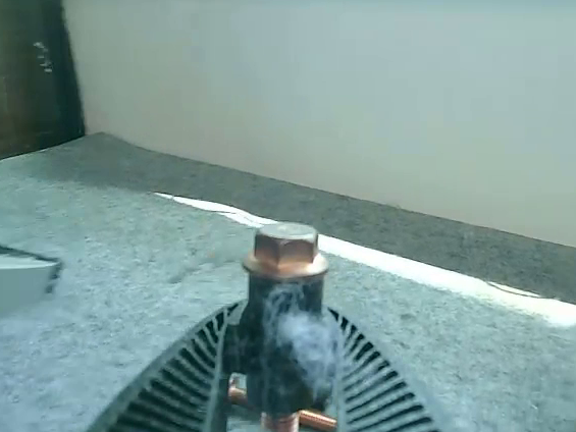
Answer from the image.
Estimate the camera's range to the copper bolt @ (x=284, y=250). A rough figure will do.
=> Approximately 10 cm
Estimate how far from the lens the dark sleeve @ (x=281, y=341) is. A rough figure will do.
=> Approximately 10 cm
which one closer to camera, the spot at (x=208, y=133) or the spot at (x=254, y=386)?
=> The spot at (x=254, y=386)
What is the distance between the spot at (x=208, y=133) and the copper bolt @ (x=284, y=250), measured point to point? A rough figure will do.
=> Approximately 56 cm
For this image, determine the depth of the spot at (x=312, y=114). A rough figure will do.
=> Approximately 53 cm
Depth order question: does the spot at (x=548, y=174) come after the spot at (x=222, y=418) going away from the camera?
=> Yes
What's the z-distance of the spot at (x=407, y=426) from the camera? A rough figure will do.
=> Approximately 8 cm
